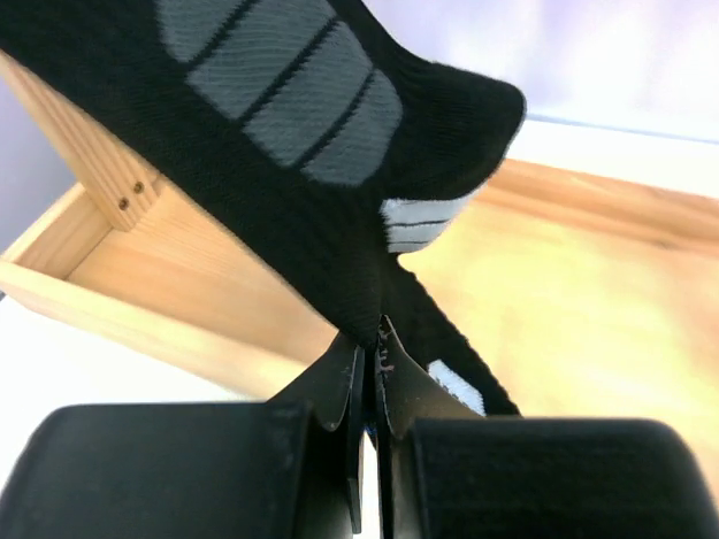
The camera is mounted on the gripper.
range delta pixel (182, 302) minus pixel (353, 514) ... 28.4 centimeters
pixel (45, 307) depth (from camera) ... 33.6 centimeters
pixel (283, 524) distance to camera ... 3.2 centimeters
proximity winner pixel (375, 523) vs pixel (243, 493) ... pixel (243, 493)
depth at pixel (426, 185) ... 11.8 centimeters
range pixel (283, 524) to pixel (243, 493) ... 0.4 centimeters
